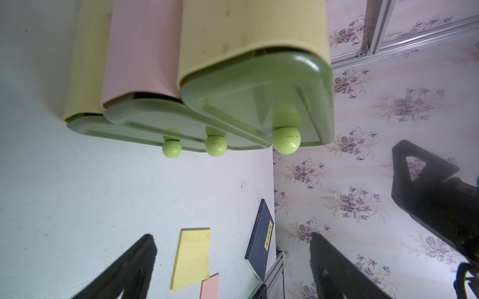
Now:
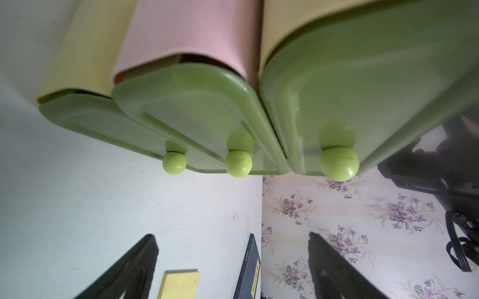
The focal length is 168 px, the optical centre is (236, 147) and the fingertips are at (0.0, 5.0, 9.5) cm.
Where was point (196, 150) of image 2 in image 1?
[182, 139]
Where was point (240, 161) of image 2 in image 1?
[215, 144]
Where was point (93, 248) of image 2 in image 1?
[123, 214]
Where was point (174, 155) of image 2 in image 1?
[169, 143]
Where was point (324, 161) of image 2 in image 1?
[274, 139]
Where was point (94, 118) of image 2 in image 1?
[102, 127]
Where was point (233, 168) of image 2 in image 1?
[211, 150]
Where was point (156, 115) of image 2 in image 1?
[140, 121]
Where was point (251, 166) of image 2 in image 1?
[225, 146]
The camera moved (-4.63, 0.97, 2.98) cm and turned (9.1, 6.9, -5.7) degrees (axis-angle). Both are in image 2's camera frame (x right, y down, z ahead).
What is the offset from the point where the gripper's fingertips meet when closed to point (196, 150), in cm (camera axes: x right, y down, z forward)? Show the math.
Same point in image 1: (182, 139)
Lens distortion: small
With the camera's turn undone = (182, 139) rotated by (-9.1, -6.9, 5.7) degrees = (158, 159)
Shift in x = 158 - 196 = -38 px
Pixels from centre = 158 - 236 = -78 px
Depth = (focal length · move right - pixels from centre · move ahead) / shift = (168 · (-4.63) - (-78) · 2.98) / (-38) = (-777.84 - (-232.44)) / (-38) = -545.4 / (-38) = 14.4 cm
Right of the camera = (x - centre x) · depth / focal length = (196 - 236) · 14.4 / 168 = -3.4 cm
Down from the camera = (y - centre y) · depth / focal length = (150 - 147) · 14.4 / 168 = 0.3 cm
Offset = (right, down, depth) - fingertips = (-3.4, 0.3, 14.4) - (0.0, 5.0, 9.5) = (-3.4, -4.7, 4.9) cm
Between the fingers? no
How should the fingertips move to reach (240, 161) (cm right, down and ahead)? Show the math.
Same point in image 1: (215, 144)
Lens distortion: small
With the camera's turn undone = (215, 144) rotated by (-9.1, -6.9, 5.7) degrees = (193, 168)
Shift in x = 193 - 240 = -47 px
Pixels from centre = 193 - 236 = -43 px
Depth = (focal length · move right - pixels from centre · move ahead) / shift = (168 · (-4.63) - (-43) · 2.98) / (-47) = (-777.84 - (-128.14)) / (-47) = -649.7 / (-47) = 13.8 cm
Right of the camera = (x - centre x) · depth / focal length = (240 - 236) · 13.8 / 168 = 0.3 cm
Down from the camera = (y - centre y) · depth / focal length = (161 - 147) · 13.8 / 168 = 1.2 cm
Offset = (right, down, depth) - fingertips = (0.3, 1.2, 13.8) - (0.0, 5.0, 9.5) = (0.3, -3.8, 4.3) cm
Between the fingers? no
